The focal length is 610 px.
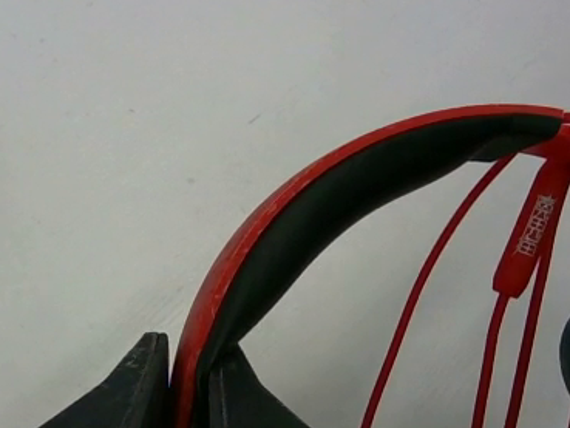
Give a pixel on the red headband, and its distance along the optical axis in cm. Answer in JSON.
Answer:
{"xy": [332, 192], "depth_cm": 13.6}

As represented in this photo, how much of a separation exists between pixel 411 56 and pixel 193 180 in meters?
0.18

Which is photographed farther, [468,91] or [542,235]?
[468,91]

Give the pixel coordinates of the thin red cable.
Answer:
[491,332]

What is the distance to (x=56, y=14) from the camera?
16.61 inches

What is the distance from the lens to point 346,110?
1.379 feet

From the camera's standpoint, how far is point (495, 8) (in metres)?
0.47

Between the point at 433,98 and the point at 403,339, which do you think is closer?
the point at 403,339

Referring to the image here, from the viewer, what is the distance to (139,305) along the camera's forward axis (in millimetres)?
345

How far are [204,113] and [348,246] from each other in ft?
0.42

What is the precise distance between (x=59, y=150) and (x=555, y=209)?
0.30 metres

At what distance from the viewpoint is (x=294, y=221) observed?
0.13 m

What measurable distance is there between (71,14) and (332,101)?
19.1 centimetres

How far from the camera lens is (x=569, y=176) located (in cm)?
16.6

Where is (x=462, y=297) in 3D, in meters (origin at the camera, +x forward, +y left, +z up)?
(0.376, -0.107, -0.051)

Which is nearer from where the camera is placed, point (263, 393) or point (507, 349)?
point (263, 393)

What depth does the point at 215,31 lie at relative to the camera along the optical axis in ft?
1.42

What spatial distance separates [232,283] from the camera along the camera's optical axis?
12.3cm

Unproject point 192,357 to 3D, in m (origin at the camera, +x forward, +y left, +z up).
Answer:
(0.117, 0.018, -0.029)
